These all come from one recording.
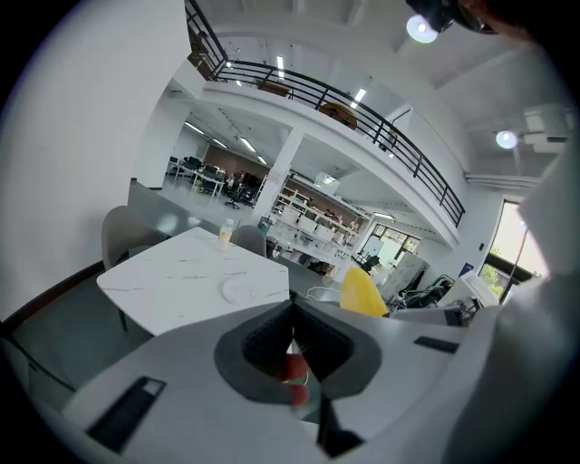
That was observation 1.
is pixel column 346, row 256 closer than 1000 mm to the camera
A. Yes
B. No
B.
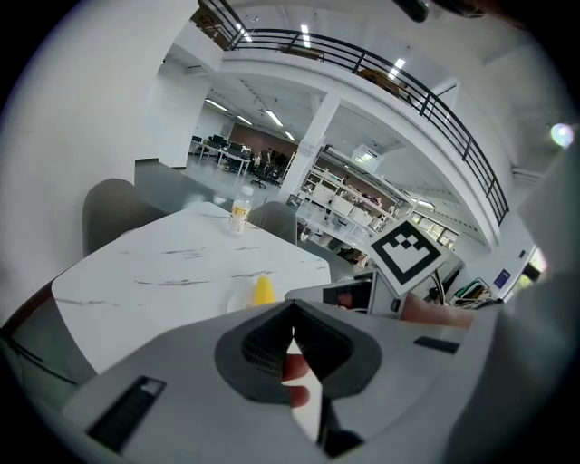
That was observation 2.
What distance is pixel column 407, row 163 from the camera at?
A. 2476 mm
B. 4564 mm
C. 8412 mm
A.
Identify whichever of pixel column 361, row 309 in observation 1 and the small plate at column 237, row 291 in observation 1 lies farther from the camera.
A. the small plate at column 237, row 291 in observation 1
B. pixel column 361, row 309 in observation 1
A.
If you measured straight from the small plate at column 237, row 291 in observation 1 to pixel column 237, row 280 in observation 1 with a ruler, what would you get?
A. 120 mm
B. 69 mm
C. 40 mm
B.
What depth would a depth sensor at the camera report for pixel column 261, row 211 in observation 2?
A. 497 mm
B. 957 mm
B.
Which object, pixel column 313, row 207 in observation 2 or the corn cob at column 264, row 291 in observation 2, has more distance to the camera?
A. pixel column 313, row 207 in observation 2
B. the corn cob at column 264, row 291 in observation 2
A.
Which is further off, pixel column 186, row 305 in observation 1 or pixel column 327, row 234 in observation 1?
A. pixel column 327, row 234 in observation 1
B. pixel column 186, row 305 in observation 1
A.
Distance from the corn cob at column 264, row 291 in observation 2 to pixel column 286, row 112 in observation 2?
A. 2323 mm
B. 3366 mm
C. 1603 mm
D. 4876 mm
D.
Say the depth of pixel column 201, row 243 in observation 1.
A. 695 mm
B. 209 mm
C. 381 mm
A.
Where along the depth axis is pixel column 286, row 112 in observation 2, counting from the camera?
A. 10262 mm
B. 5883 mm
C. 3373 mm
C.
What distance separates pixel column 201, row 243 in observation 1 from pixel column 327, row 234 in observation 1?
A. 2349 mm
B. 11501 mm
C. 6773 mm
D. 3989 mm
A.
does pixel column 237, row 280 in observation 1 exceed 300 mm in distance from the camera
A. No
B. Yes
B.
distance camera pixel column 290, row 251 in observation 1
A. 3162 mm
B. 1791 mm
A.
